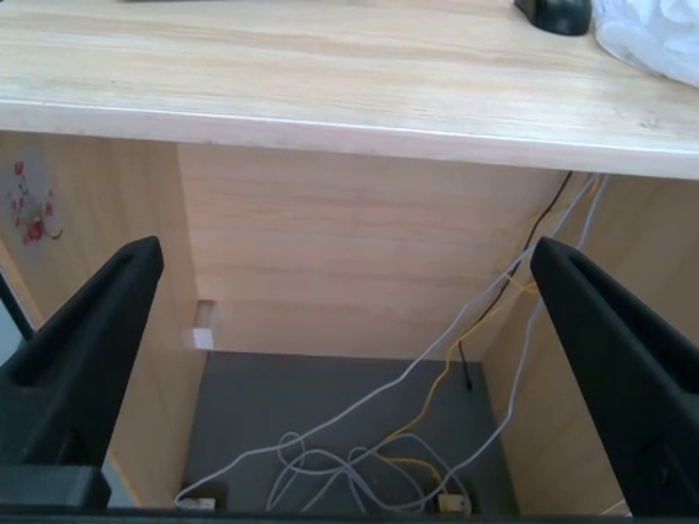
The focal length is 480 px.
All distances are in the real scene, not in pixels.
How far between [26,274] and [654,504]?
46.1cm

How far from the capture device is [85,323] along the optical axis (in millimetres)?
91

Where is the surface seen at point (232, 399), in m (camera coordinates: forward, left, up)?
(1.102, 0.278, -0.326)

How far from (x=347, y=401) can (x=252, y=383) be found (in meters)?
0.23

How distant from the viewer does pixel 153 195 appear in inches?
26.72

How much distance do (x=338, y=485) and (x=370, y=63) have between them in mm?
939

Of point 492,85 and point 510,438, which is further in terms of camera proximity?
point 510,438

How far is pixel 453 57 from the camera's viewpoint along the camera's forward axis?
350 millimetres

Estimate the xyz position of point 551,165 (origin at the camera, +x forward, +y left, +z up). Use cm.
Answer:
(28.8, -11.6, 5.6)

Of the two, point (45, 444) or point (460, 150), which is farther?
point (460, 150)

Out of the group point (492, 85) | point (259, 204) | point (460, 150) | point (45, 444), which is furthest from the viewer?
point (259, 204)

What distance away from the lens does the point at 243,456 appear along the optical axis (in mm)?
1028

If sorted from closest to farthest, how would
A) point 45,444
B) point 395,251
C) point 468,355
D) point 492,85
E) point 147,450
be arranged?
point 45,444 → point 492,85 → point 147,450 → point 395,251 → point 468,355

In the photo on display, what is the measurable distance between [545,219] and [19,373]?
3.130ft

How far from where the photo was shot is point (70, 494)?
0.06m

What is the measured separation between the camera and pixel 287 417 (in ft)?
3.61

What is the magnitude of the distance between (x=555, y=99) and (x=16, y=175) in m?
0.39

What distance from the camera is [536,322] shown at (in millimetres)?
1013

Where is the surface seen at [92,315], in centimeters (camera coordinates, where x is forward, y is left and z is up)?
(9.3, 5.2, -1.1)

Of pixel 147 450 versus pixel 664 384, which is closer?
pixel 664 384

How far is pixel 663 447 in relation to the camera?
8.6 centimetres

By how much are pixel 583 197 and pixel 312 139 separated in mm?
733

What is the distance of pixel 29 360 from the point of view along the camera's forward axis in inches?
3.15
